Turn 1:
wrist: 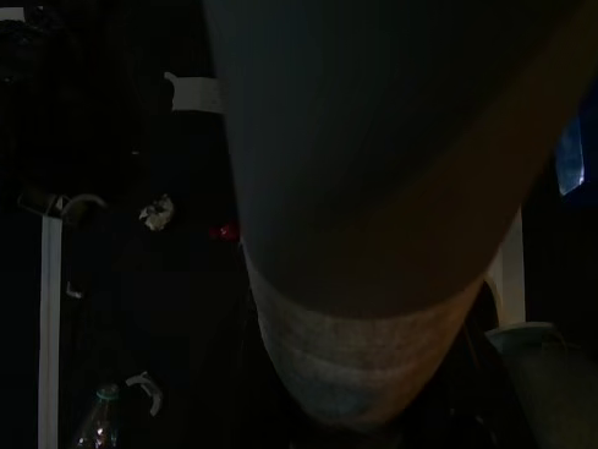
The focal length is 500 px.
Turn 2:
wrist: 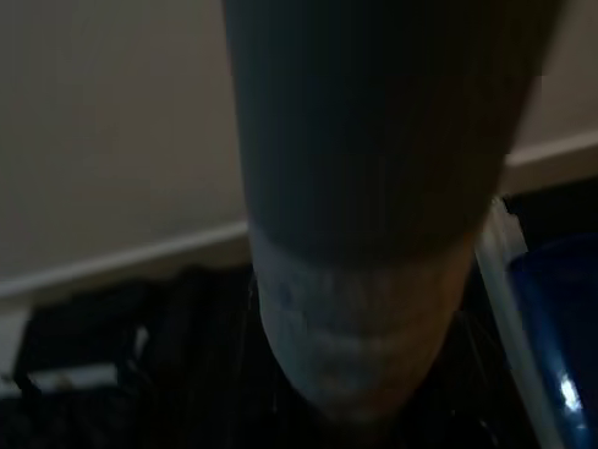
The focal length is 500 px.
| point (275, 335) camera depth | 0.063 m. |
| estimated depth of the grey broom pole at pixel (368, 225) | 0.052 m. |
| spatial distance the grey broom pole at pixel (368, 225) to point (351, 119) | 0.012 m. |
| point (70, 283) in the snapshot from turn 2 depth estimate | 0.892 m. |
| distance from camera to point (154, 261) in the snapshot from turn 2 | 0.852 m. |
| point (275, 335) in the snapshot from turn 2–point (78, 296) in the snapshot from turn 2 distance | 0.945 m. |
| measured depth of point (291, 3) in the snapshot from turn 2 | 0.041 m. |
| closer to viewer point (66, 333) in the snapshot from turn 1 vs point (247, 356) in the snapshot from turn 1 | Point (247, 356) in the snapshot from turn 1. |
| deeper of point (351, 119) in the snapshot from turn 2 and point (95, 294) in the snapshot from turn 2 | Point (95, 294) in the snapshot from turn 2. |
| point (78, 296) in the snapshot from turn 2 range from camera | 0.912 m. |
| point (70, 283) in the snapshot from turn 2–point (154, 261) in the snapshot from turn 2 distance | 0.171 m. |
